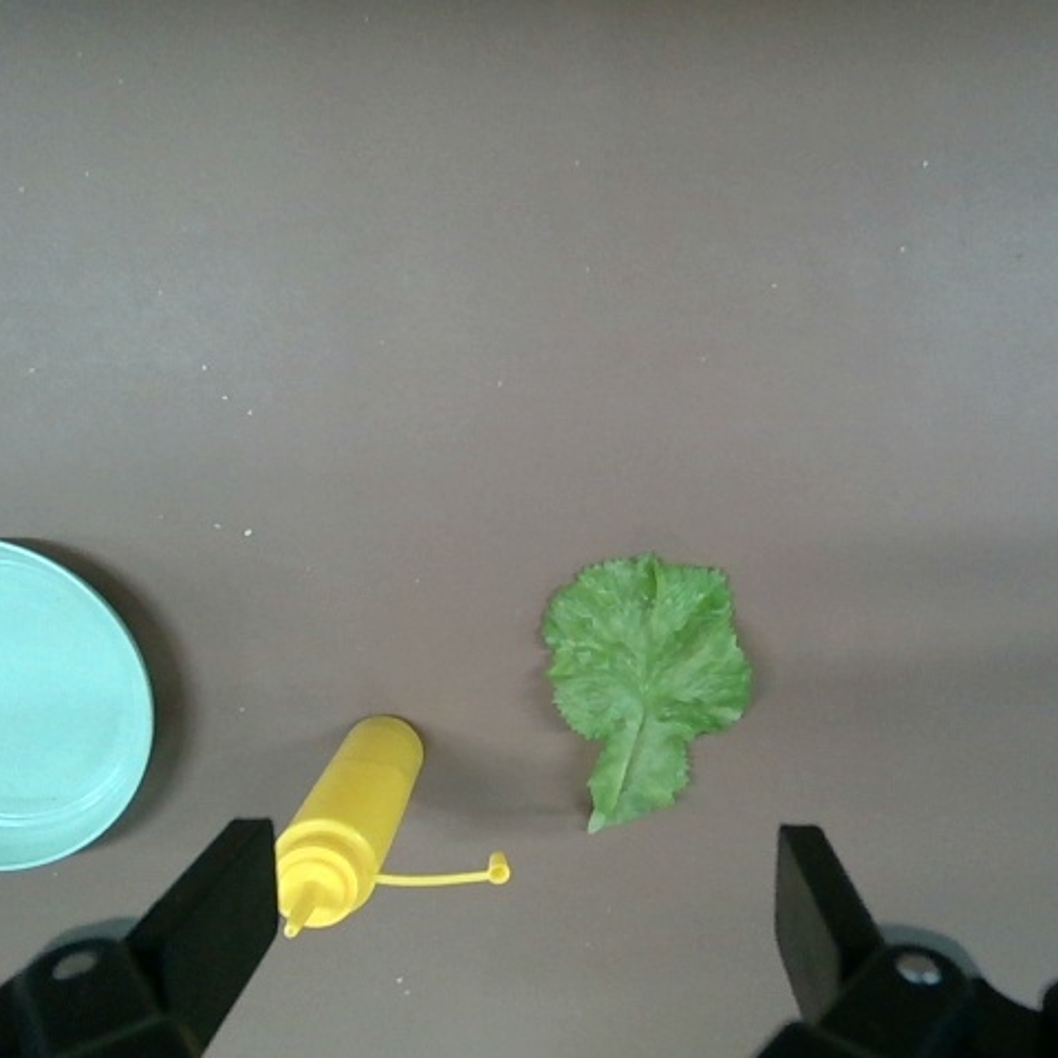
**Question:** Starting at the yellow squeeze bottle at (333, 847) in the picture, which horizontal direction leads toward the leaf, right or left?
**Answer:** right

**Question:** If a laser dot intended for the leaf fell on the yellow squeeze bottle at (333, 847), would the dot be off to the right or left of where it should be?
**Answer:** left

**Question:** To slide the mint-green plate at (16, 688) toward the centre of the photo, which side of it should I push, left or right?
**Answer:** left

